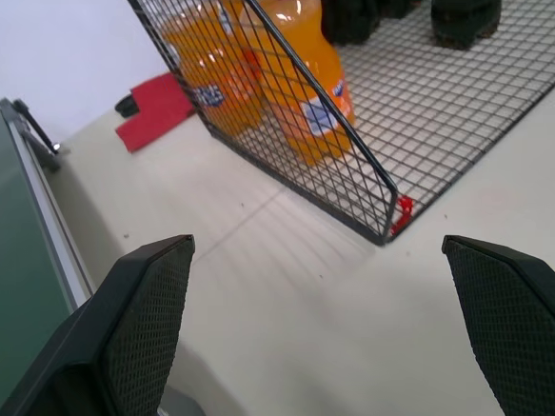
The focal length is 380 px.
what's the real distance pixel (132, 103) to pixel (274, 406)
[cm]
Straight line: 46.9 cm.
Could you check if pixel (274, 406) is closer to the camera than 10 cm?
No
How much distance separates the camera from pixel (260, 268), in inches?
Somewhere near 10.8 in.
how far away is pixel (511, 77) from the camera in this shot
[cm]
30.9 cm, roughly.
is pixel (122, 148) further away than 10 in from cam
Yes
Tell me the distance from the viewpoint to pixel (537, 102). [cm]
It's about 28.0 cm away.
